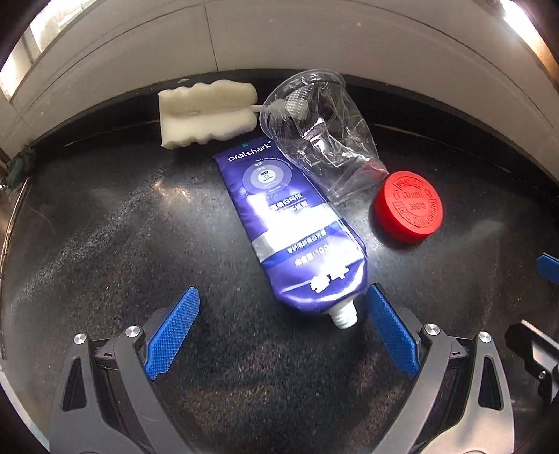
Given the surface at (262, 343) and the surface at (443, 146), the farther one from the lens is the surface at (443, 146).
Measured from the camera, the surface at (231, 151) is 15.8 cm away.
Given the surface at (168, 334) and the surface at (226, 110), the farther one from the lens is the surface at (226, 110).
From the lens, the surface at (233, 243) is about 13.2 cm away.
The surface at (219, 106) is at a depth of 14.0 cm.
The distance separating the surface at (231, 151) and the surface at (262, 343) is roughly 13.7 cm.
